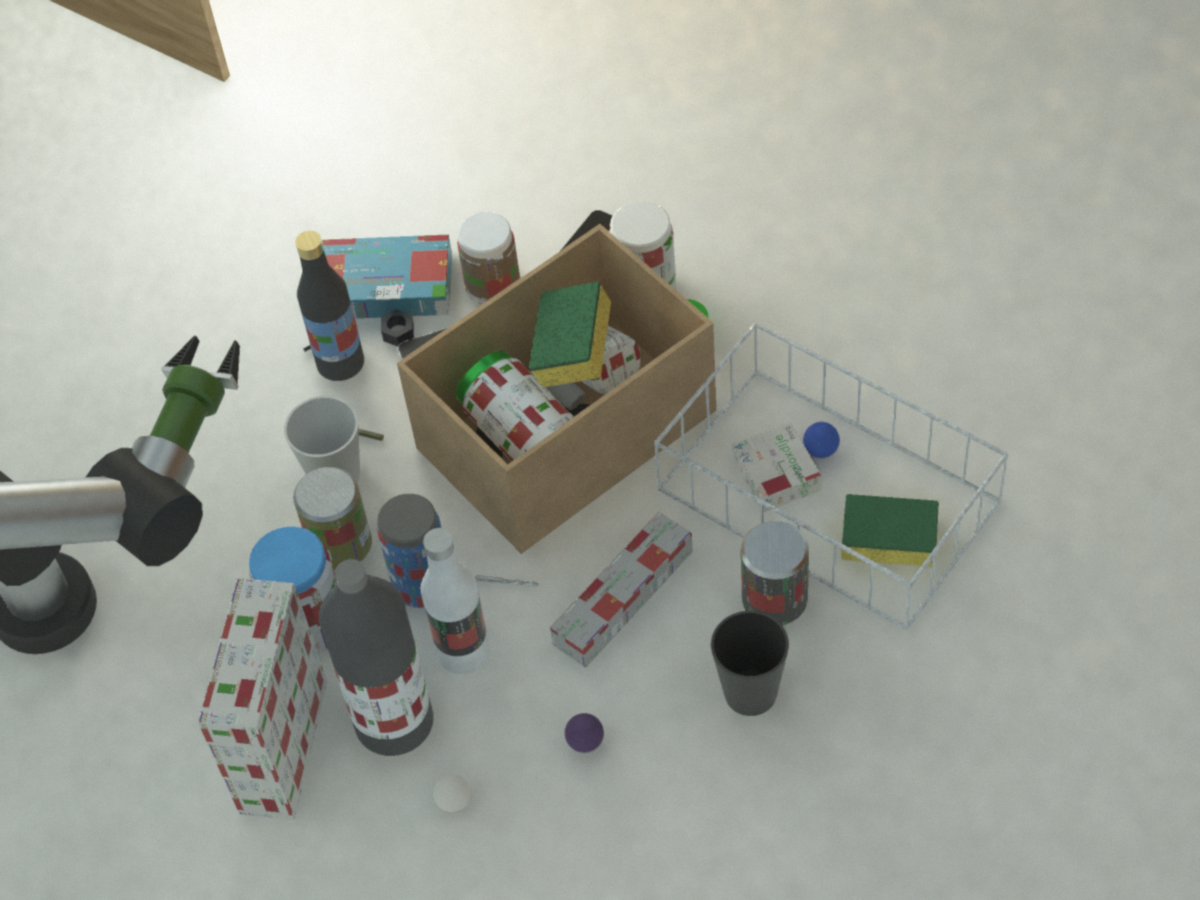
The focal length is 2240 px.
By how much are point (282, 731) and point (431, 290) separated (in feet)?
2.176

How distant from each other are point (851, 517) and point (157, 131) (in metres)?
1.107

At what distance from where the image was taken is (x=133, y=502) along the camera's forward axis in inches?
94.37

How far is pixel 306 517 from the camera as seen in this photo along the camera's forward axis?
249.5cm

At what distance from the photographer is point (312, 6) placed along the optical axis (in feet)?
10.191

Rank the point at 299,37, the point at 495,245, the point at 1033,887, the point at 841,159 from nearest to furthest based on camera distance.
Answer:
the point at 1033,887 < the point at 495,245 < the point at 841,159 < the point at 299,37

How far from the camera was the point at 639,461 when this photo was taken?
8.611ft

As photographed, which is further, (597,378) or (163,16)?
(163,16)

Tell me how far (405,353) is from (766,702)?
657 millimetres

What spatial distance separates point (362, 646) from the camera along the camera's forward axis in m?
2.246

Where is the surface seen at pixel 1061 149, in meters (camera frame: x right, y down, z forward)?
(0.591, -0.385, 2.871)

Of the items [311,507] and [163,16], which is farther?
[163,16]

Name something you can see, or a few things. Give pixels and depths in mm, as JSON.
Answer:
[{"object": "cup", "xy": [324, 435], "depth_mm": 2642}, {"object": "can", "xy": [334, 513], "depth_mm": 2492}]

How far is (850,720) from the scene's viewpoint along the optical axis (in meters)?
2.428

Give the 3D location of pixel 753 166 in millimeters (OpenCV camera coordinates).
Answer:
(198, -365, 2888)

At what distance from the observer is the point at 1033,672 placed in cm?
244.7

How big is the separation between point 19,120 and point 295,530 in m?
0.903

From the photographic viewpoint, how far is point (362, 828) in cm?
239.2
